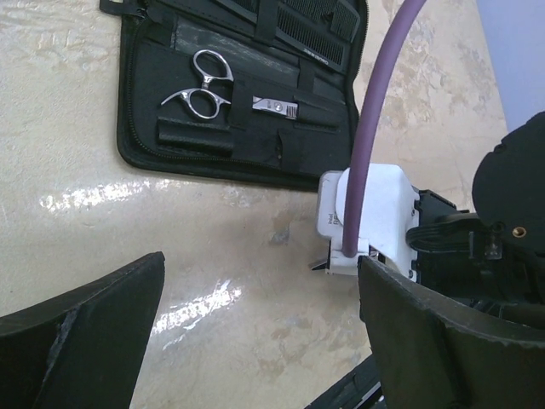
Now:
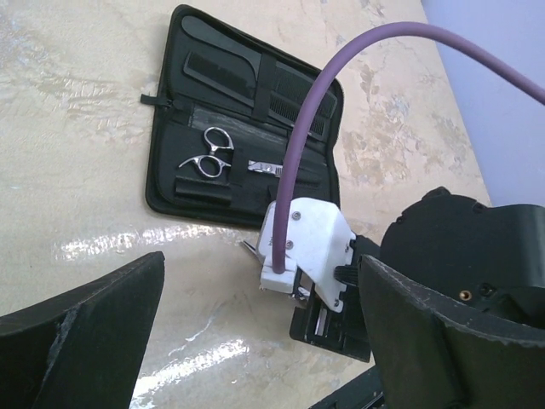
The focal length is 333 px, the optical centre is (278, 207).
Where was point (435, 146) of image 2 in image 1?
[460, 83]
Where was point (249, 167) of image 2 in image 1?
[255, 105]
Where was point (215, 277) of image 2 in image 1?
[217, 248]
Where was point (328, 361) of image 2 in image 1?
[348, 335]
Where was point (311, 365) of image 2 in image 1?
[330, 341]
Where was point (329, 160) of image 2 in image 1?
[349, 98]
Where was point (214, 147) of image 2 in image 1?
[207, 78]
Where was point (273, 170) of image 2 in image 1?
[284, 110]
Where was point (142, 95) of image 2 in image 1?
[102, 0]
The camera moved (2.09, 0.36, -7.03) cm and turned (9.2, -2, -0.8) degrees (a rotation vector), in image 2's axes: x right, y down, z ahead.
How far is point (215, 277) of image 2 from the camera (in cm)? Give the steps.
Same point in image 1: (217, 248)
Lens distortion: small
Without the rotation = (217, 248) rotated by (-9.2, 2, 0.8) degrees = (226, 303)
Shift in y = 303 − 277 = 26 px
Pixels from centre = 303 − 207 = 96 px
Depth = (focal length × move down − pixels from centre × move ahead) / shift = (333 × 0.36 − 96 × (-7.03)) / 26 = (119.88 − (-674.88)) / 26 = 794.76 / 26 = 30.6 cm
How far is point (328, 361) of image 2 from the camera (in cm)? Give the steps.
Same point in image 1: (348, 335)
Lens distortion: small
Without the rotation = (348, 335) rotated by (-9.2, 2, 0.8) degrees = (364, 404)
Shift in y = 404 − 361 = 43 px
Pixels from centre = 404 − 207 = 197 px
Depth = (focal length × move down − pixels from centre × move ahead) / shift = (333 × 0.36 − 197 × (-7.03)) / 43 = (119.88 − (-1384.91)) / 43 = 1504.79 / 43 = 35.0 cm
